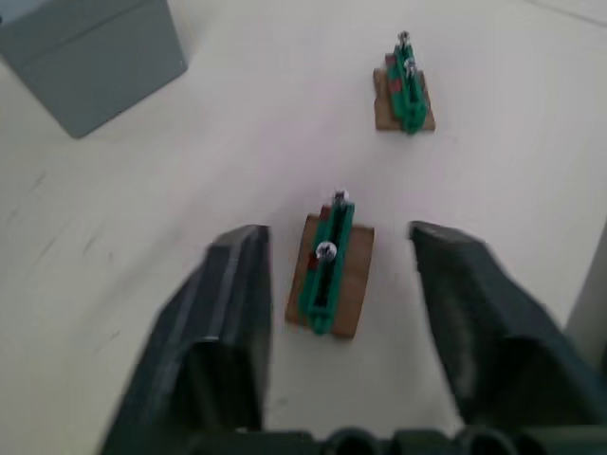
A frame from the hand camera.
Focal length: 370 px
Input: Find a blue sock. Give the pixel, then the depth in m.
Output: No blue sock in view.
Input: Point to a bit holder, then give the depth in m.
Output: column 331, row 270, 0.11 m
